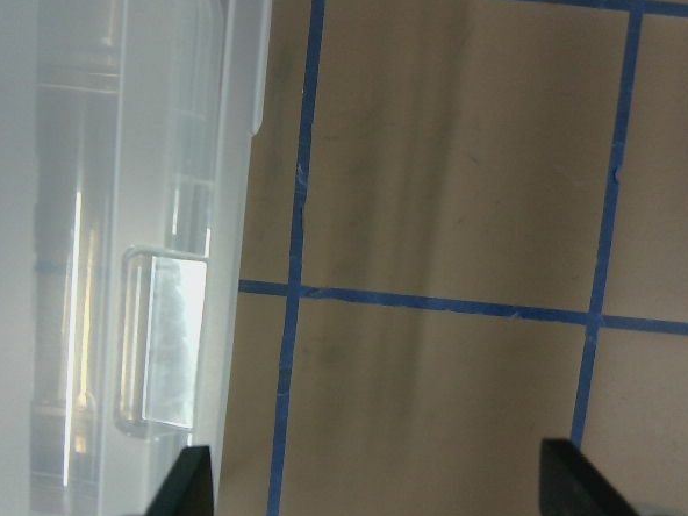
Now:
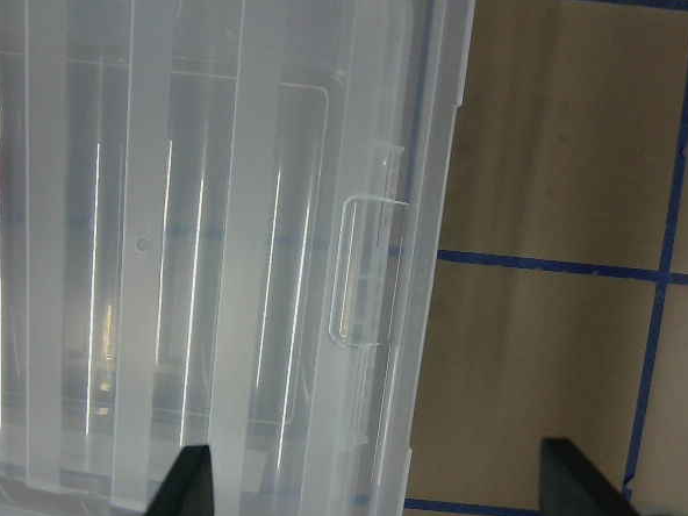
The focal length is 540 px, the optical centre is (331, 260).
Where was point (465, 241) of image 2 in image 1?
[363, 277]
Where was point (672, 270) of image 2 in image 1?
[604, 311]
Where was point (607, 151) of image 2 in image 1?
[527, 175]
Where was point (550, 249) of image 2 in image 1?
[462, 287]
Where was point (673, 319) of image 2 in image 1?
[607, 368]
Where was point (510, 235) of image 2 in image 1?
[416, 271]
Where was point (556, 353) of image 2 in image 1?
[471, 408]
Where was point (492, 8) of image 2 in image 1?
[388, 7]
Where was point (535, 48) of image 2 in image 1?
[441, 54]
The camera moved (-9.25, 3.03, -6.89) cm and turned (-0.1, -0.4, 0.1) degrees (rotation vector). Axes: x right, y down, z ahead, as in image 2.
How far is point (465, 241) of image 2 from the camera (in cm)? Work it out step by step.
Same point in image 1: (363, 277)
Lens distortion: small
With the camera's turn undone = (363, 277) rotated by (0.1, 0.4, -0.1) degrees = (367, 276)
Parallax in x = 367 - 465 = -98 px
Pixels from centre = 367 - 331 = 36 px
Depth = (focal length * move right - pixels from centre * move ahead) / parallax = (540 * (-9.25) - 36 * (-6.89)) / (-98) = (-4995 - (-248.04)) / (-98) = -4746.96 / (-98) = 48.4 cm
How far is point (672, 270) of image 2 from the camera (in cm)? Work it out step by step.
Same point in image 1: (604, 311)
Lens distortion: small
With the camera's turn undone = (604, 311) rotated by (0.1, 0.4, -0.1) degrees = (609, 310)
Parallax in x = 609 - 672 = -63 px
Pixels from centre = 609 - 331 = 278 px
Depth = (focal length * move right - pixels from centre * move ahead) / parallax = (540 * (-9.25) - 278 * (-6.89)) / (-63) = (-4995 - (-1915.42)) / (-63) = -3079.58 / (-63) = 48.9 cm
